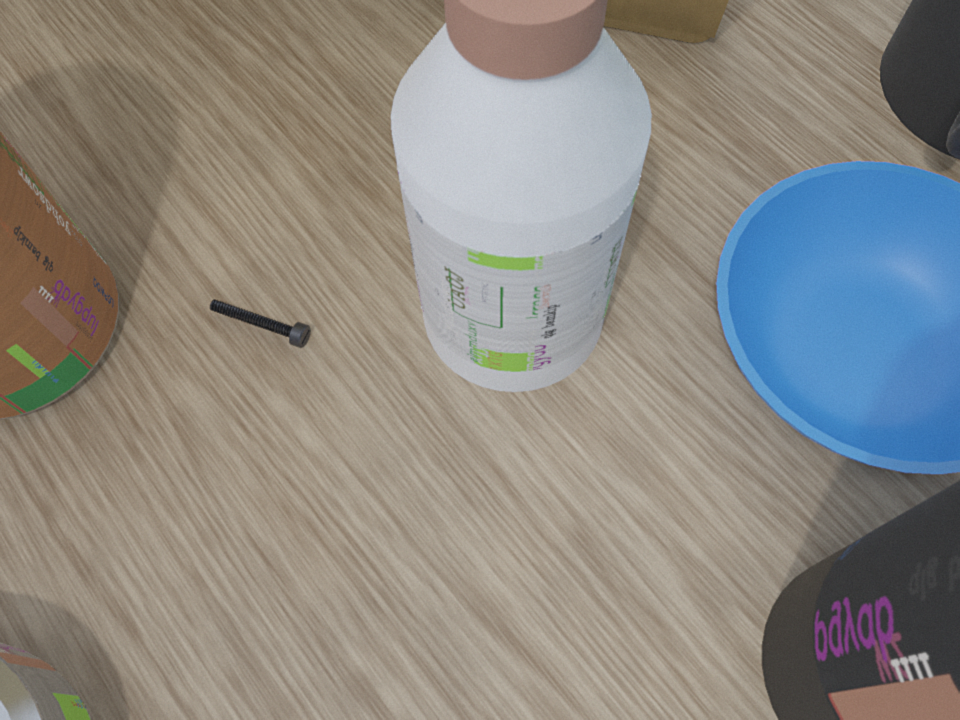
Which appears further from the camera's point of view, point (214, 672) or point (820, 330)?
point (820, 330)

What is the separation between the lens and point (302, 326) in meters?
0.257

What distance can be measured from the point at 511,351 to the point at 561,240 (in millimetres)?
54

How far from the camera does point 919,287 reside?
26.0cm

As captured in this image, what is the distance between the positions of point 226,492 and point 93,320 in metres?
0.064

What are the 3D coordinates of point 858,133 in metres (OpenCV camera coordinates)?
(0.131, -0.078, 0.292)

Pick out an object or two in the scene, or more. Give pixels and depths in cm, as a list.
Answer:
- bowl (853,310): 25.9 cm
- bolt (243,315): 26.0 cm

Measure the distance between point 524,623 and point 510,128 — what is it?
13.2cm

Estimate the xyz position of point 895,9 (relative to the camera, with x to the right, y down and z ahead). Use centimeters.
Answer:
(15.5, -13.1, 31.6)

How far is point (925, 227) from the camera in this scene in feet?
0.841

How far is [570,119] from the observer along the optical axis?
162mm

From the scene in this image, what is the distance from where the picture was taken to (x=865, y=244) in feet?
0.864

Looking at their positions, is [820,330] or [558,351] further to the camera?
[820,330]

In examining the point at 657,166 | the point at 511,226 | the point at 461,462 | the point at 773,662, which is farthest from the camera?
the point at 657,166

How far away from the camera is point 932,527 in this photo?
0.468ft

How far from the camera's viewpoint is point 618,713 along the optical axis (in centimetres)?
21.7

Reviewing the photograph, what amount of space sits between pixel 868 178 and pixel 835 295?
1.42 inches

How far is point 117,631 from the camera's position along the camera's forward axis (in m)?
0.227
